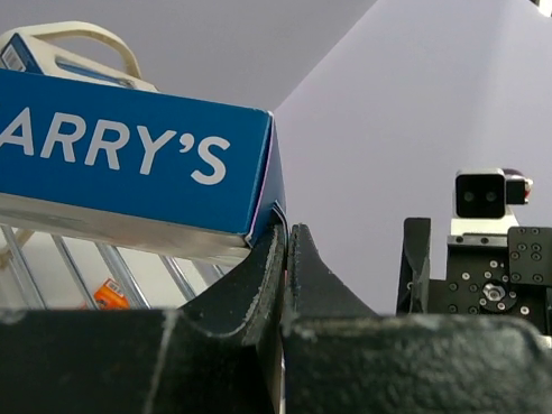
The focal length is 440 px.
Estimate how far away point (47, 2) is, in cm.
56.5
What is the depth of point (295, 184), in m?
1.050
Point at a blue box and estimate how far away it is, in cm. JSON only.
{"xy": [150, 172], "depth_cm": 12.0}
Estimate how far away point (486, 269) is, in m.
0.350
